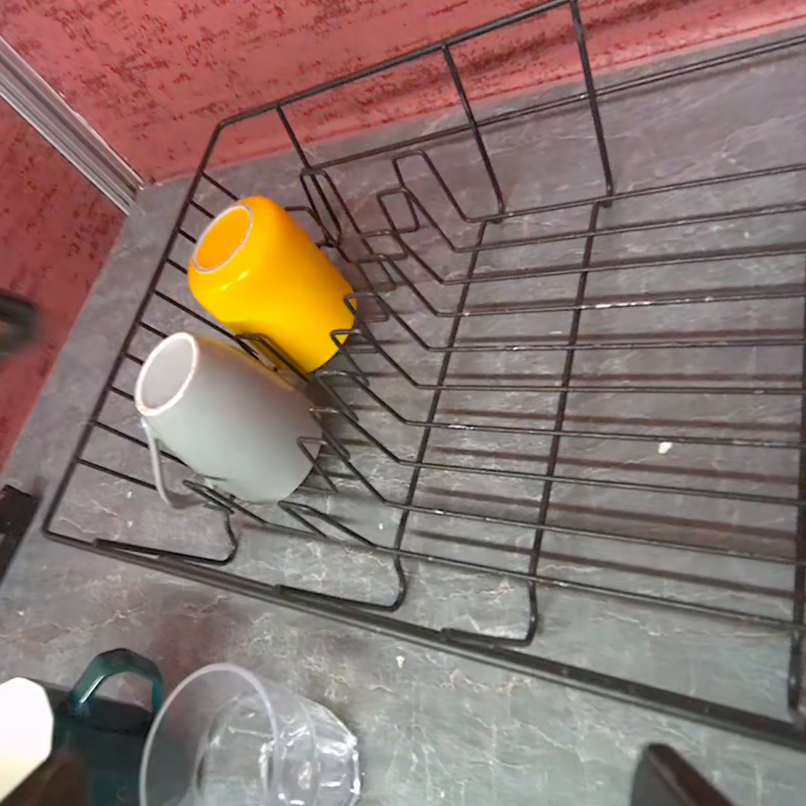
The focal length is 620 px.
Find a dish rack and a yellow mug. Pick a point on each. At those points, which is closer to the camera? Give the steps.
Dish rack: at (692, 474), depth ≈ 31.6 cm
Yellow mug: at (265, 280), depth ≈ 39.0 cm
Comparison: 31.6 < 39.0
Closer: dish rack
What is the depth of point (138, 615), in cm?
48.4
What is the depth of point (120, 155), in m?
0.808
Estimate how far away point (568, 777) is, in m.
0.289
